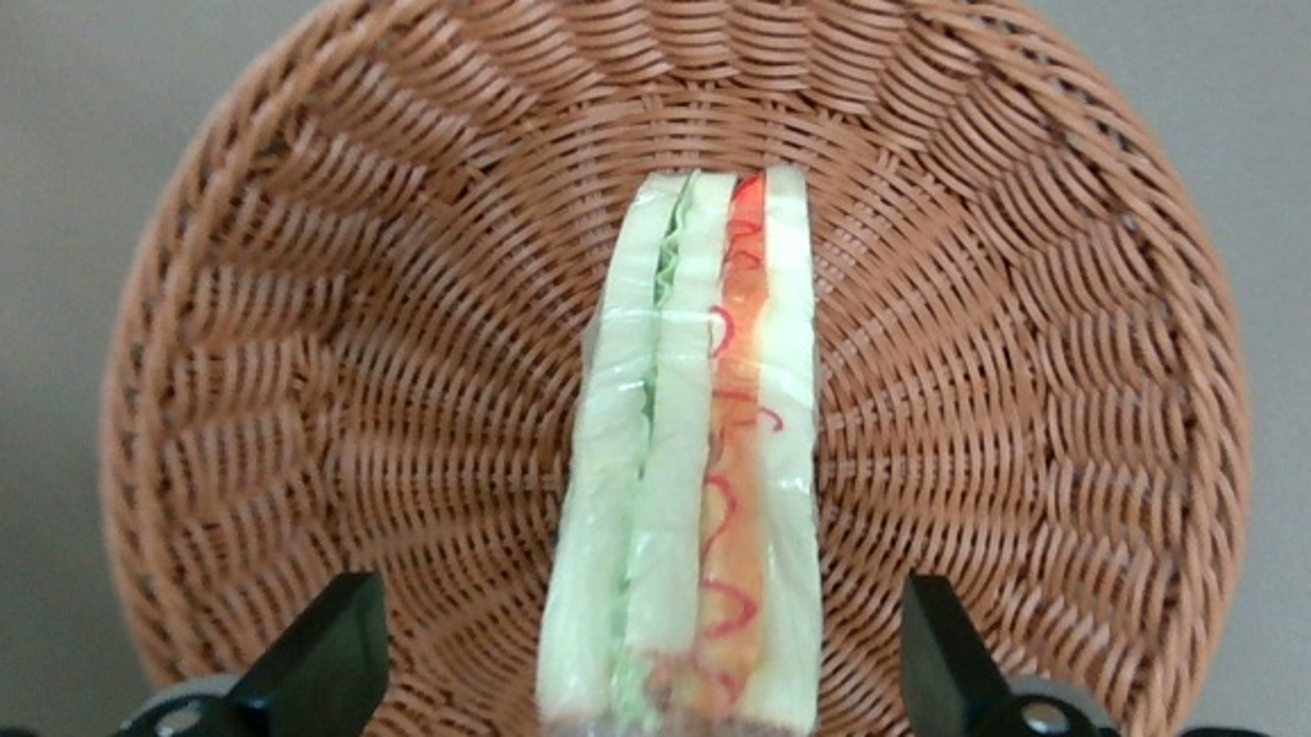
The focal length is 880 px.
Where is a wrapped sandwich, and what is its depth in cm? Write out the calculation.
Location: (692, 477)
Edges: (569, 473), (813, 487)
Apparent size = √((813 - 569)² + (487 - 473)²) = 244 px
Physical size ≈ 5.0 cm
Distance from the camera = focal length × physical size / apparent size = 880 × 5.0 / 244 = 18.0 cm
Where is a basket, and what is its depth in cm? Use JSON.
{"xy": [280, 318], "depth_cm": 24.9}
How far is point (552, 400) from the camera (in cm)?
26.9
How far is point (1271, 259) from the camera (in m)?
0.27
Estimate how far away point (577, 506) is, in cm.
17.2
